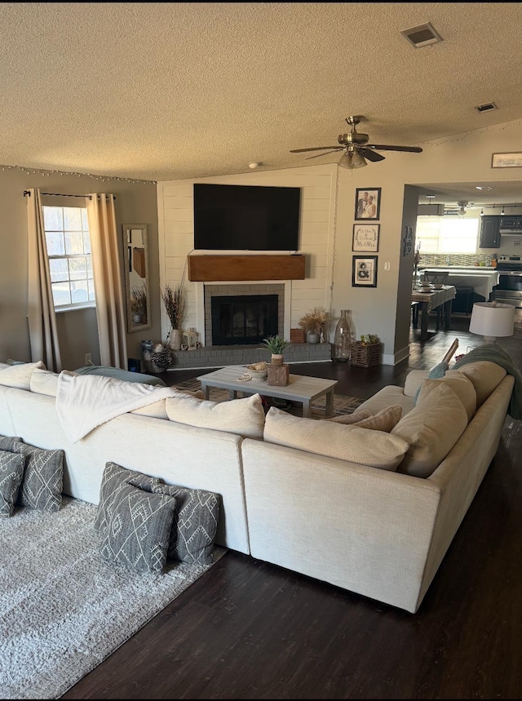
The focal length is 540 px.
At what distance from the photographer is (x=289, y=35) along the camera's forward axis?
110 inches

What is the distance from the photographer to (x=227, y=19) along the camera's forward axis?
2.52m

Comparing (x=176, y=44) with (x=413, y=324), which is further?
(x=413, y=324)

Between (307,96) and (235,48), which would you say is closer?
(235,48)

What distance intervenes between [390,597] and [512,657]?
496 mm

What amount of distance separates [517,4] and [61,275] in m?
4.70

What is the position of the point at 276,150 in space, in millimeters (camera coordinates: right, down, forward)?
(160, -2121, 5684)

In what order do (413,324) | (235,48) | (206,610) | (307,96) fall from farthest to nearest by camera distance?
(413,324) > (307,96) > (235,48) > (206,610)

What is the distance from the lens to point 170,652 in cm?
210

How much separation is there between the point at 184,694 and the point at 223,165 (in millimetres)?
5345

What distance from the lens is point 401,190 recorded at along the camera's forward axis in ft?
21.1

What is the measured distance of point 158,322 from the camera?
701 cm

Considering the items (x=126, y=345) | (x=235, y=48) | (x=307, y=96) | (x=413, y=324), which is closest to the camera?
(x=235, y=48)

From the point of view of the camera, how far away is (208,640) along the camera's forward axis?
217 cm

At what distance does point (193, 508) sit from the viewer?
2570mm

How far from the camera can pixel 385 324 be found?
686 centimetres

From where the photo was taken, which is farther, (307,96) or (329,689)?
(307,96)

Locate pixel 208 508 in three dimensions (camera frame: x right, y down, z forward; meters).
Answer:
(-0.25, 0.76, 2.56)

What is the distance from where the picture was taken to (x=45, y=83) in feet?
9.99

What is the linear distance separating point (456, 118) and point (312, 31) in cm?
293

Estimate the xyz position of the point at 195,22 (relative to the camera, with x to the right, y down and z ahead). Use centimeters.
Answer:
(-31, -153, 249)

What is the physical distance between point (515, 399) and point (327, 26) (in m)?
2.69

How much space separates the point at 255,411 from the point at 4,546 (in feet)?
4.91
